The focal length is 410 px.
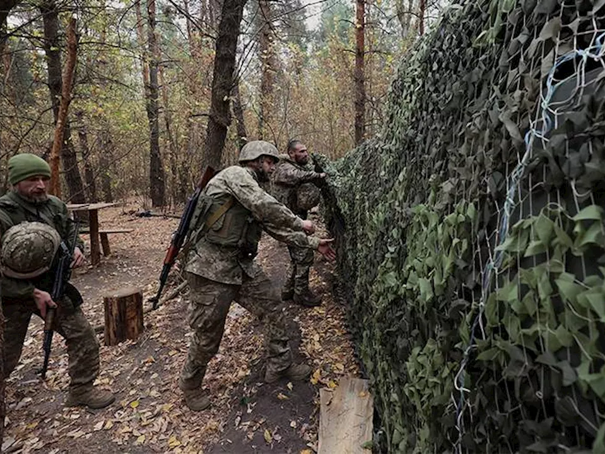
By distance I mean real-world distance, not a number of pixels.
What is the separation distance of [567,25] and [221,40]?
6129 millimetres

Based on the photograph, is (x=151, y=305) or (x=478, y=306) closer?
(x=478, y=306)

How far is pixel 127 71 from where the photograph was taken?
15079 millimetres

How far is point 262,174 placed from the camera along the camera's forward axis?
4.17 m

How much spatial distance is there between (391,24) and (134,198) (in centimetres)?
1612

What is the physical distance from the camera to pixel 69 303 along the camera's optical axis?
4.06 m

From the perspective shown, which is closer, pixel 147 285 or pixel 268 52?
pixel 147 285

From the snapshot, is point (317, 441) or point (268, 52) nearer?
point (317, 441)

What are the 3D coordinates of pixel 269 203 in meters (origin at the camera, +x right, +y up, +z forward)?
(-0.28, 0.21, 3.63)

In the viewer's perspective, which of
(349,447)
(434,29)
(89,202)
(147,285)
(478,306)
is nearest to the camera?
(478,306)

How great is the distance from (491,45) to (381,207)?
4.69 feet

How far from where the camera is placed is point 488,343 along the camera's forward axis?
1039mm

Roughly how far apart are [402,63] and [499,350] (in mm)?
2644

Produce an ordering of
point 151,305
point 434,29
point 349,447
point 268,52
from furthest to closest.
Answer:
1. point 268,52
2. point 151,305
3. point 349,447
4. point 434,29

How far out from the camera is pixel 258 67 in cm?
1350

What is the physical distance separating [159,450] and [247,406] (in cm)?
77

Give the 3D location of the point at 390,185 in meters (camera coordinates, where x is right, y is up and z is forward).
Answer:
(0.57, 0.26, 2.60)

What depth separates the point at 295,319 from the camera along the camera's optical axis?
5.31 meters

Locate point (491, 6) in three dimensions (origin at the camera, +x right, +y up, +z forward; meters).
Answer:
(0.63, 0.73, 1.32)

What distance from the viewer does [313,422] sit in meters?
3.45

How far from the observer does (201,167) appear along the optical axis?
289 inches

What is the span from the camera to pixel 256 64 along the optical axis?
14.8 meters

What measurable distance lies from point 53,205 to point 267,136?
12067mm
